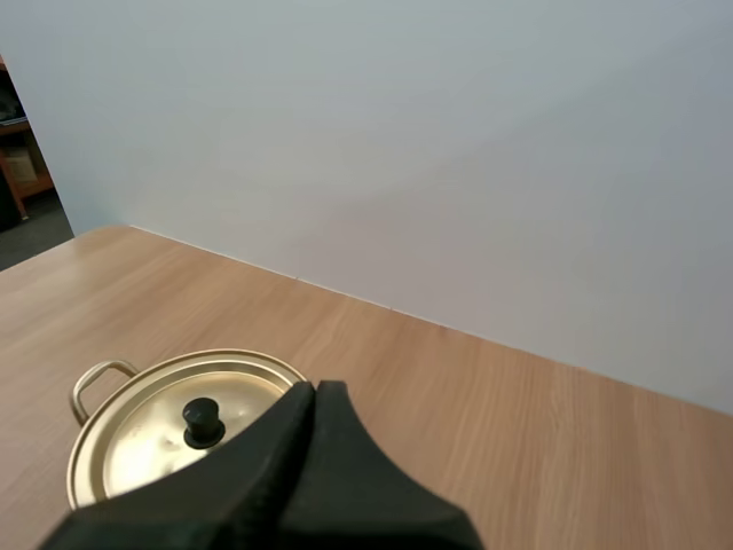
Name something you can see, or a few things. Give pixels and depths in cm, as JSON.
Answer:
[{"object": "pot", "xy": [139, 430], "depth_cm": 31.4}]

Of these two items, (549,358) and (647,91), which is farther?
(549,358)

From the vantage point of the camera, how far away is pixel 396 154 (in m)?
0.451

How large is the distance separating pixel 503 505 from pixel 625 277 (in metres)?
0.241

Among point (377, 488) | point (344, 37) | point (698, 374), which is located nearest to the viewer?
point (377, 488)

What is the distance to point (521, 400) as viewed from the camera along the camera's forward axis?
45.4 centimetres

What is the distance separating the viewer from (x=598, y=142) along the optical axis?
1.231 ft

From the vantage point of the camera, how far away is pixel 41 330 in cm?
48.7

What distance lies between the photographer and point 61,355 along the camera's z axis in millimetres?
459

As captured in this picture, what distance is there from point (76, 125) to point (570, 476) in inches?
28.97

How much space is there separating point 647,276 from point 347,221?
313 millimetres

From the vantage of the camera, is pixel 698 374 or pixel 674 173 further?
pixel 698 374

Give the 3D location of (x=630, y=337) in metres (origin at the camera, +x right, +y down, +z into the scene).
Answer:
(0.270, 0.060, 0.455)

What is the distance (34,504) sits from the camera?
1.090ft

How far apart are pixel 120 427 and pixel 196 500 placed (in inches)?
12.37

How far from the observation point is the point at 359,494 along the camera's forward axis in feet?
0.198

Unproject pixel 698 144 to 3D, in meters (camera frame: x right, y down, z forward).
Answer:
(0.261, -0.107, 0.349)

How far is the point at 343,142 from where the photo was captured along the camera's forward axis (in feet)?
1.532
